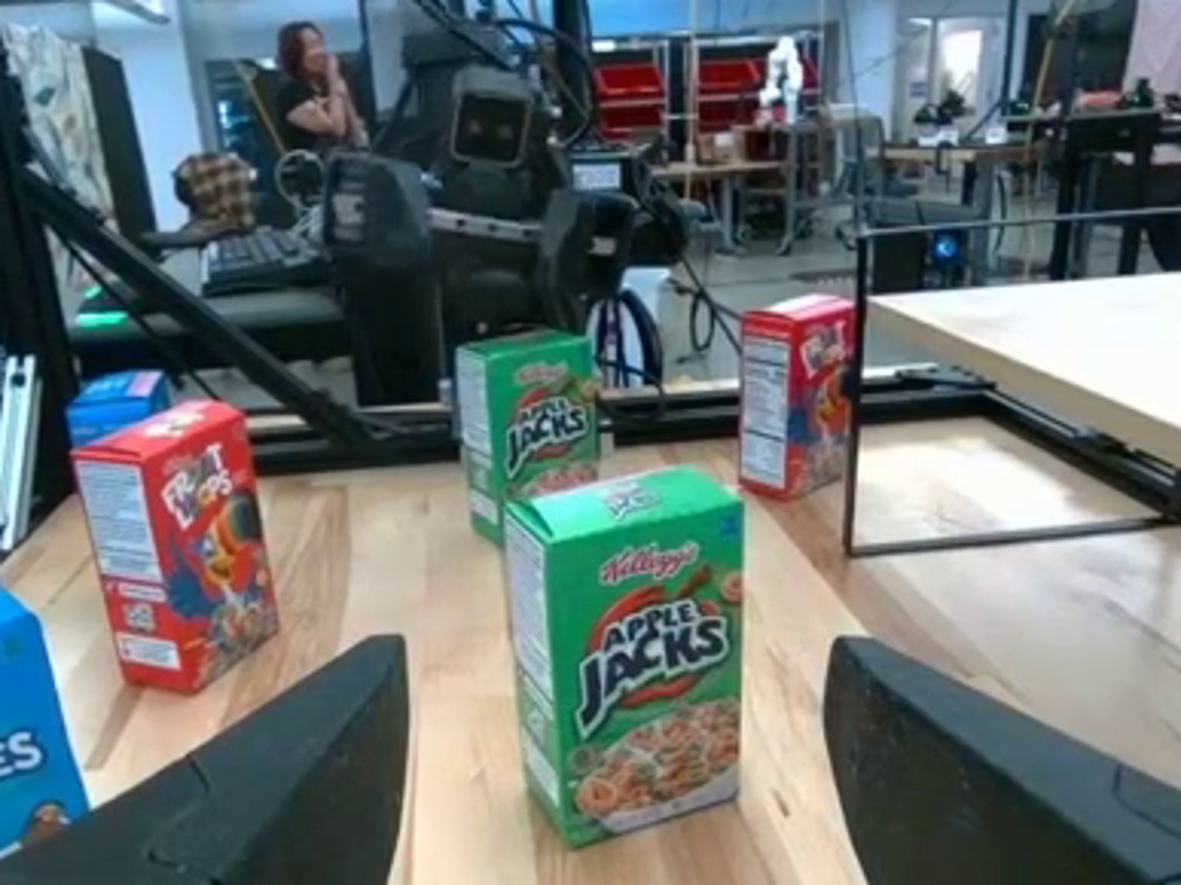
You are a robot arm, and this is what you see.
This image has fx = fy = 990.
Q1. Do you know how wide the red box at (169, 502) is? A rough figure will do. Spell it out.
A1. Seventy-five millimetres

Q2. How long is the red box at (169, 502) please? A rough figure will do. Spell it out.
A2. One hundred twenty-six millimetres

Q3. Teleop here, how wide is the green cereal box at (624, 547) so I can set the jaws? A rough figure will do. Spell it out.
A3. Seventy-nine millimetres

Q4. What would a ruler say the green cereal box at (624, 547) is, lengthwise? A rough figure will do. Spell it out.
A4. One hundred twenty-seven millimetres

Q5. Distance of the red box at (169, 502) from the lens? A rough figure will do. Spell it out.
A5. Four hundred forty millimetres

